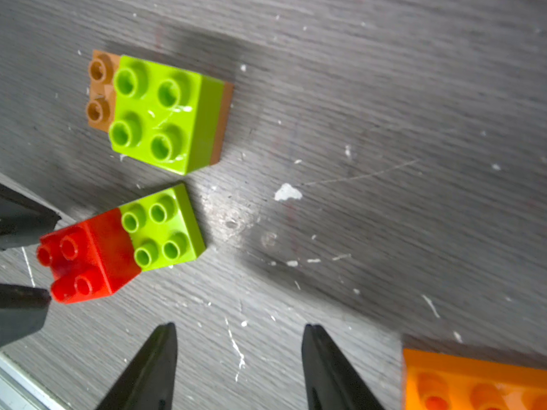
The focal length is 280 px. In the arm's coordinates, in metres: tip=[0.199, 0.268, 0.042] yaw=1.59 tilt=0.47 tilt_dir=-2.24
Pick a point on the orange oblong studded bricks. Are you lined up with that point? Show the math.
Orange oblong studded bricks: at (528, 394)
Spot straight below the gripper: (275, 290)
Gap right in the image: about 0.085 m
Gap up in the image: about -0.012 m
Image right, in the arm's axes = (cos(yaw), sin(yaw)) = (cos(1.59), sin(1.59)) = (-0.019, 1.000)
Image up, in the arm's axes = (-sin(yaw), cos(yaw)) = (-1.000, -0.019)
Move = gap right * image right + gap up * image up = 0.085 * (-0.019, 1.000) + (-0.012) * (-1.000, -0.019) = (0.010, 0.085) m
Target = tip + move = (0.199, 0.268) + (0.010, 0.085) = (0.209, 0.353) m
Length of the move = sqrt(0.010^2 + 0.085^2) = 0.086 m
Lined up (within 0.02 m)? 0.086 >= 0.02, so no
